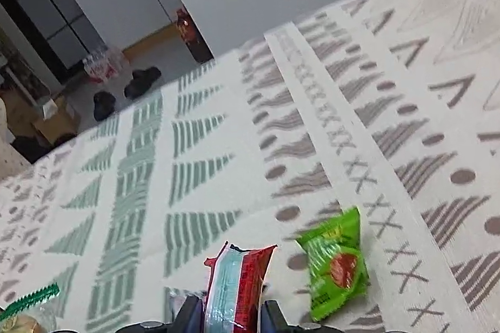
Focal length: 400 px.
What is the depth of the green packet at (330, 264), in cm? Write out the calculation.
Physical size ≈ 3.1 cm
Edges: (309, 269), (362, 259)
Size in the image = √((362 − 309)² + (269 − 259)²) = 54 px
Depth = focal length × physical size ÷ size in the image = 400 × 3.1 ÷ 54 = 23.0 cm
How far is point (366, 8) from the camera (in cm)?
44.2
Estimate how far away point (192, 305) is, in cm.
12.6
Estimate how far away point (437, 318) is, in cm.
18.1
